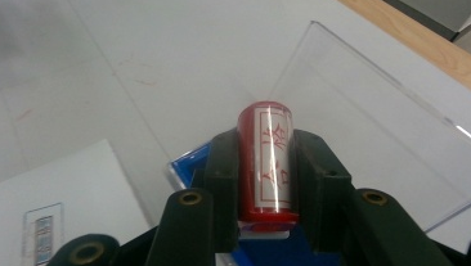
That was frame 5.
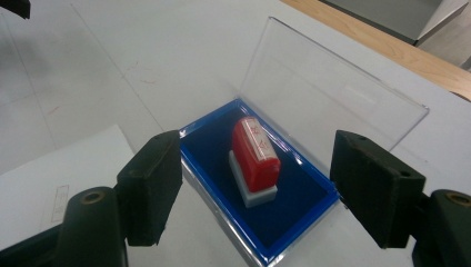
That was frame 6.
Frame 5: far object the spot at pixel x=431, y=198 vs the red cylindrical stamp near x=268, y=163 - the spot at pixel x=431, y=198
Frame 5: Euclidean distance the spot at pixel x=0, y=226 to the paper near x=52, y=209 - 3.0 cm
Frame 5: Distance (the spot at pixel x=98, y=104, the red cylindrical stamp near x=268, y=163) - 20.5 cm
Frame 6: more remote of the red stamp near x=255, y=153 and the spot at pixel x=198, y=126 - the spot at pixel x=198, y=126
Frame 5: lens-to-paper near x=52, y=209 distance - 18.7 cm
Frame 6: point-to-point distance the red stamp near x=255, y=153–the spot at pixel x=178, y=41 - 24.2 cm
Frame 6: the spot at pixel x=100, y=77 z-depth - 28.7 cm
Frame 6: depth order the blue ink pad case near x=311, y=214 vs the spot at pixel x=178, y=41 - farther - the spot at pixel x=178, y=41
